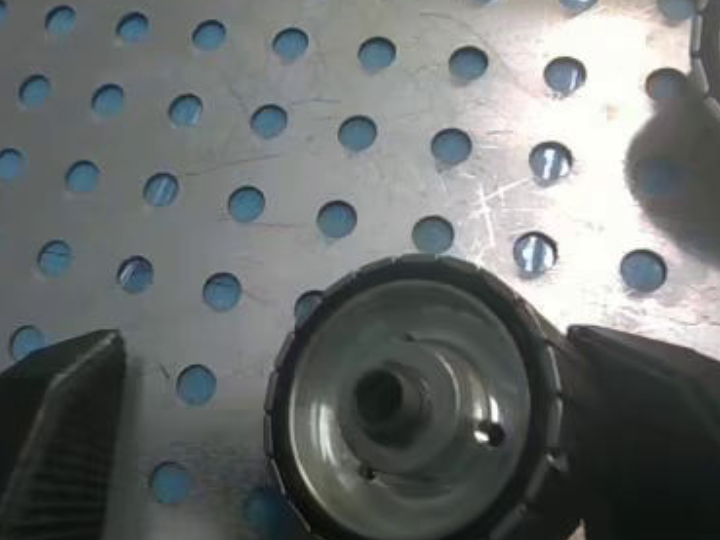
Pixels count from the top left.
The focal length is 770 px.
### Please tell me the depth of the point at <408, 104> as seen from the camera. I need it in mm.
123 mm or so.

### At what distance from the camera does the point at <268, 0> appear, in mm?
Depth: 132 mm.

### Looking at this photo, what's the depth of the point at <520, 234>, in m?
About 0.115 m.

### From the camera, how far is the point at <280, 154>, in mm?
It's about 122 mm away.

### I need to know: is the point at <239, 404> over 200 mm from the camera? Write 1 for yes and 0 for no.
0

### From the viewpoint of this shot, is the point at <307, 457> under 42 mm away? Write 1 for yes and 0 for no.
0

